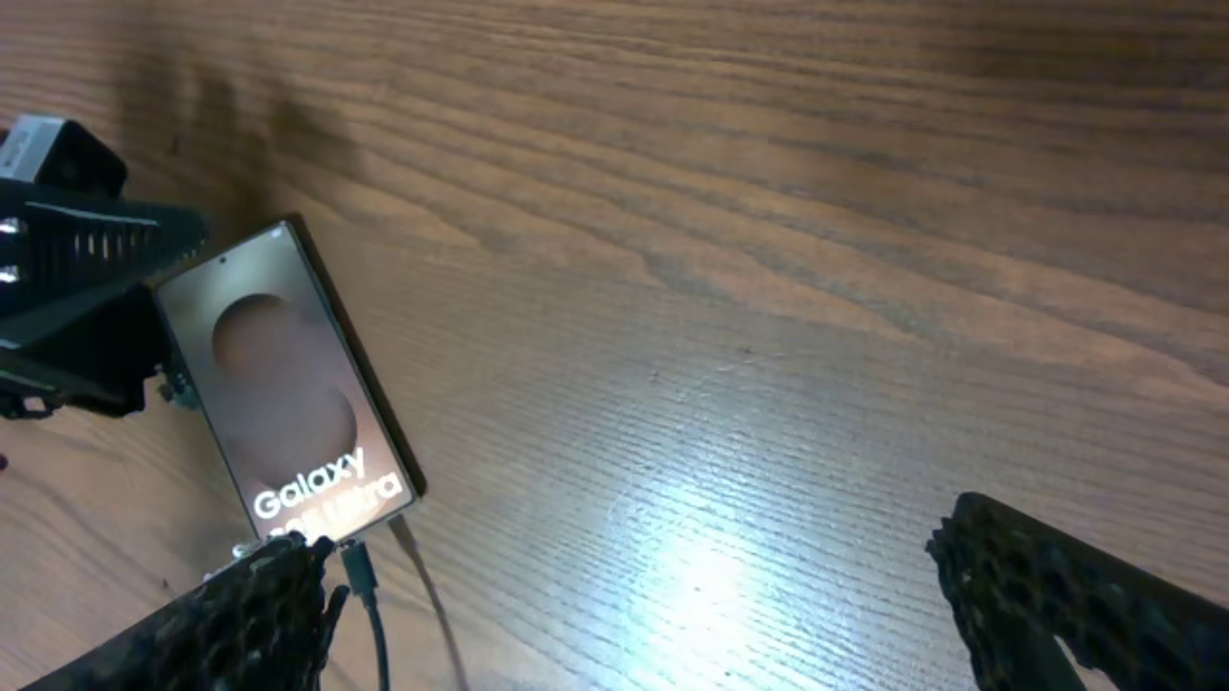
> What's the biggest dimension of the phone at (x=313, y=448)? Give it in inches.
around 6.4 inches
